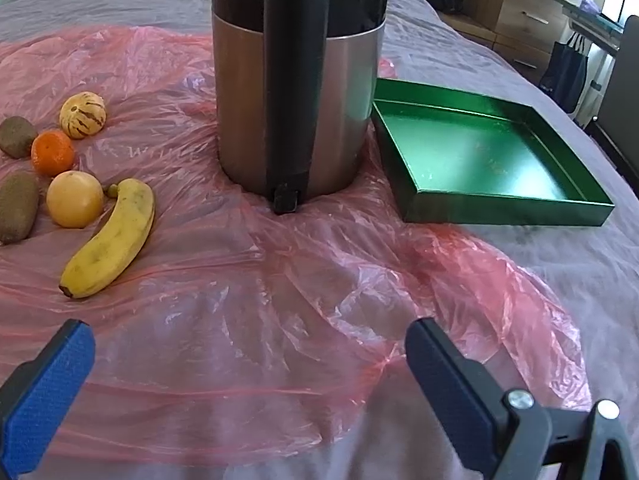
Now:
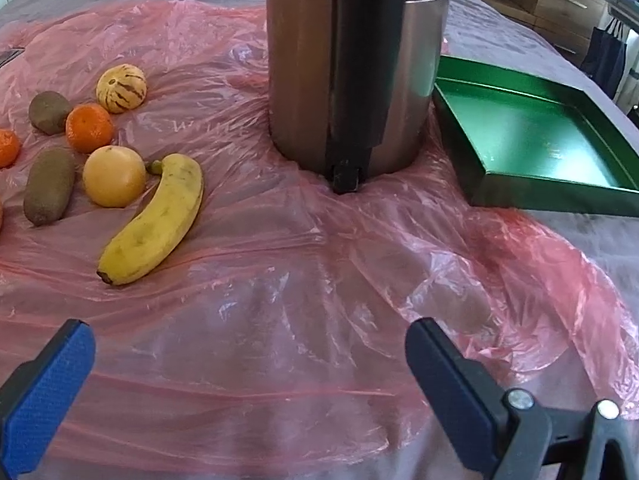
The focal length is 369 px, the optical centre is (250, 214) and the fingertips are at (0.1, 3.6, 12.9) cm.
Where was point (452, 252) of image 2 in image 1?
[382, 266]
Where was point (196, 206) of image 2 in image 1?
[148, 227]
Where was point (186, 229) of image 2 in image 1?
[138, 248]
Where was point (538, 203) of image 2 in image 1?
[474, 218]
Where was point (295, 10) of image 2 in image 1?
[236, 47]
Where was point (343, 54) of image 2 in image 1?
[270, 90]
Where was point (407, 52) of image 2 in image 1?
[342, 82]
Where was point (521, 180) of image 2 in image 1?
[455, 196]
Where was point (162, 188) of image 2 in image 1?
[117, 211]
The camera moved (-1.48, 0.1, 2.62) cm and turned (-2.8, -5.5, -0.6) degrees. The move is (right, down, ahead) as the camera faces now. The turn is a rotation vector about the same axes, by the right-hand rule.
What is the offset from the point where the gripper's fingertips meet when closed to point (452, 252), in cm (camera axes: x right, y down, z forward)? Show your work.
Match in image 1: (382, 266)
Lens distortion: too large to triangulate
Estimated depth: about 21.0 cm
Right of the camera: about 13.0 cm
Down from the camera: about 2.5 cm
Offset = (right, down, depth) - fingertips = (13.0, 2.5, 21.0) - (0.1, 3.6, 12.9) = (12.9, -1.1, 8.1) cm
Is that point where the fingertips would close? no
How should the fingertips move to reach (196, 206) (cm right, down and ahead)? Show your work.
Match in image 1: (148, 227)
Lens distortion: too large to triangulate
Estimated depth: about 25.2 cm
Right of the camera = (x - centre x) * depth / focal length = (196 - 250) * 25.2 / 369 = -3.7 cm
Down from the camera = (y - centre y) * depth / focal length = (206 - 214) * 25.2 / 369 = -0.5 cm
Offset = (right, down, depth) - fingertips = (-3.7, -0.5, 25.2) - (0.1, 3.6, 12.9) = (-3.8, -4.1, 12.3) cm
Is that point where the fingertips would close? no
